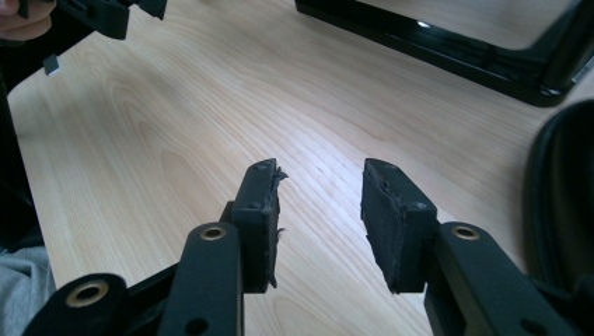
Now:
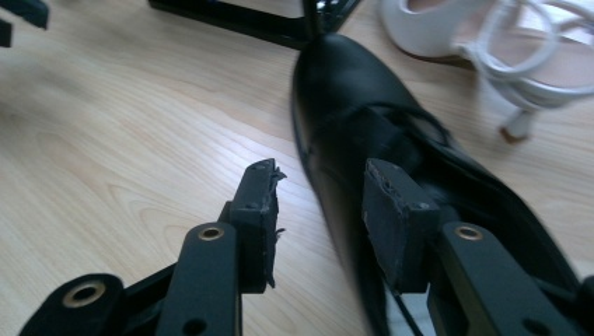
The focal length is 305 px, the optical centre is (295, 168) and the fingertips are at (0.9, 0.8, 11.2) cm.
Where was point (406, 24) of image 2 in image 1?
out of view
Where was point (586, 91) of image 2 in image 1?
out of view
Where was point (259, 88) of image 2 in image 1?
[452, 149]
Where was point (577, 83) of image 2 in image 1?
out of view
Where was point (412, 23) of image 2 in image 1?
out of view
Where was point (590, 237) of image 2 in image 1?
out of view
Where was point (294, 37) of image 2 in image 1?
[513, 78]
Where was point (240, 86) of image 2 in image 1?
[421, 138]
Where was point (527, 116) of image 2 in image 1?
out of view
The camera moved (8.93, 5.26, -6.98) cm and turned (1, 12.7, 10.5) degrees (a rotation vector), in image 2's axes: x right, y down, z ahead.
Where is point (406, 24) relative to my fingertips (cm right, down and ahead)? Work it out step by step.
Same point in image 1: out of view, so can't triangulate
Depth by eye ≈ 25.6 cm
Right of the camera = (x - centre x) * depth / focal length = (406 - 295) * 25.6 / 305 = 9.3 cm
Down from the camera = (y - centre y) * depth / focal length = (24 - 168) * 25.6 / 305 = -12.1 cm
From the fingertips = (right, down, depth) - fingertips = (9.3, -12.1, 25.6) - (0.9, 0.8, 11.2) = (8.4, -12.9, 14.4) cm
Would closing now pinch that exact spot? no
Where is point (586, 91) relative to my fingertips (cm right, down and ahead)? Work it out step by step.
Same point in image 1: out of view, so can't triangulate
Depth by eye ≈ 15.7 cm
Right of the camera = (x - centre x) * depth / focal length = (586 - 295) * 15.7 / 305 = 15.0 cm
Down from the camera = (y - centre y) * depth / focal length = (91 - 168) * 15.7 / 305 = -4.0 cm
From the fingertips = (right, down, depth) - fingertips = (15.0, -4.0, 15.7) - (0.9, 0.8, 11.2) = (14.1, -4.8, 4.5) cm
Would closing now pinch that exact spot? no
